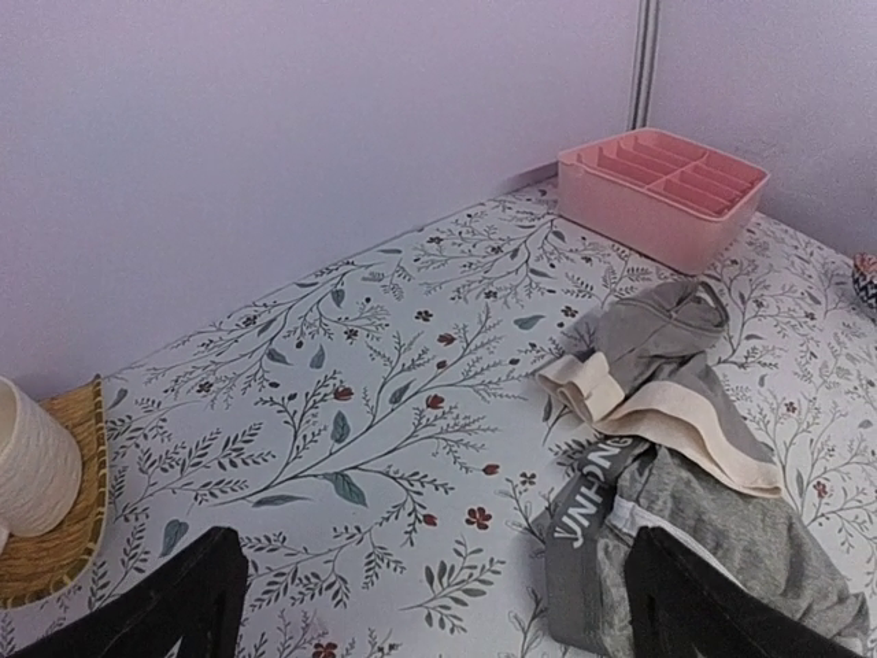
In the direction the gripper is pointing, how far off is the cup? 105 millimetres.
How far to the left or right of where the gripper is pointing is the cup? 269 millimetres left.
